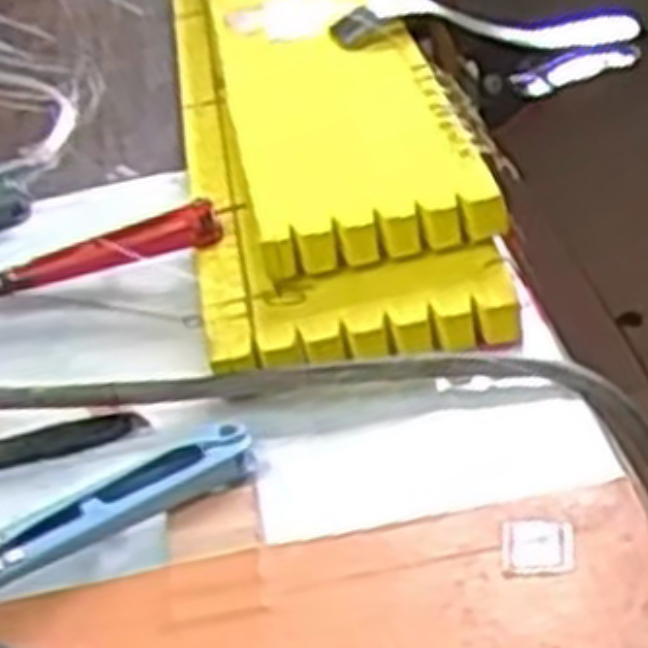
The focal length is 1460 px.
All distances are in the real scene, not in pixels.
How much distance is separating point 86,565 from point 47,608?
1.3 centimetres

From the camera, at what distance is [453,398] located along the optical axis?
353 mm

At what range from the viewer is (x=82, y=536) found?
12.51 inches

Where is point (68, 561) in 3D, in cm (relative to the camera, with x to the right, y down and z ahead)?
(-5.4, 5.1, 31.4)

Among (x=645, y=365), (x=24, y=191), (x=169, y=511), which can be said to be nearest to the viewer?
(x=169, y=511)

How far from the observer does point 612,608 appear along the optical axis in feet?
0.921

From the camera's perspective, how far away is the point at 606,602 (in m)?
0.282

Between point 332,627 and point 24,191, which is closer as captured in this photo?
point 332,627

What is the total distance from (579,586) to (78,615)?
0.341 ft

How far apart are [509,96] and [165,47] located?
0.465ft

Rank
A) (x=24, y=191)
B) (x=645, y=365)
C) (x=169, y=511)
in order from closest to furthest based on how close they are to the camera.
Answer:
1. (x=169, y=511)
2. (x=24, y=191)
3. (x=645, y=365)

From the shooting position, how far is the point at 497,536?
30.3 cm

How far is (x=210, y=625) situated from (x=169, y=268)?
142mm

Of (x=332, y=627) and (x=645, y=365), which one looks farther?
(x=645, y=365)

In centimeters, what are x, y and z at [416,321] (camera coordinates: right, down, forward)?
(2.3, -0.1, 36.4)

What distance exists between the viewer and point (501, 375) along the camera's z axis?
35.3cm

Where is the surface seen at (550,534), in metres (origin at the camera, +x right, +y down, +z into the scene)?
(0.047, 0.044, 0.301)

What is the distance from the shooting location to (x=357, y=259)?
0.386m

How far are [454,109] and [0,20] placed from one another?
0.234 meters

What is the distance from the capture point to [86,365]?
0.395 metres

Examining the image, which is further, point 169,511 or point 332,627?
point 169,511

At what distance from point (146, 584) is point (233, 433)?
0.151 ft

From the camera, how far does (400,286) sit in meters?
0.377
